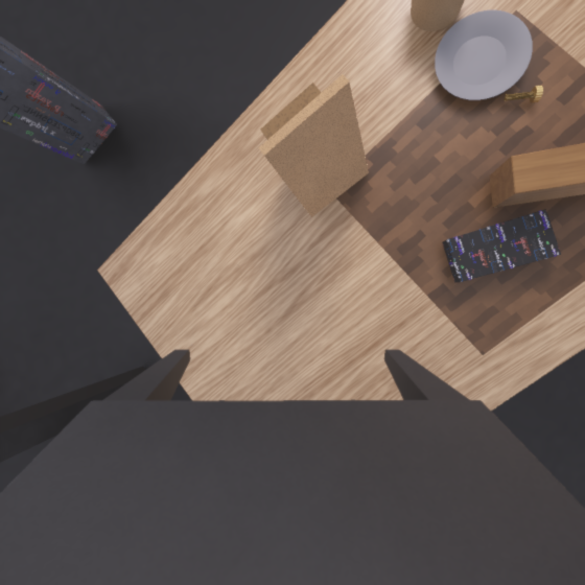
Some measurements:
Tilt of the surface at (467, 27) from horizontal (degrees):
21
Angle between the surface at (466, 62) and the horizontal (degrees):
0
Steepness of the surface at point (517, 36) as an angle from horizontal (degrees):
21
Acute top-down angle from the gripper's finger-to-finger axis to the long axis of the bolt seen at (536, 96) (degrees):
1
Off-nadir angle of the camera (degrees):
14
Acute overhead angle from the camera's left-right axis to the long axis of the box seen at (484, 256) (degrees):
17
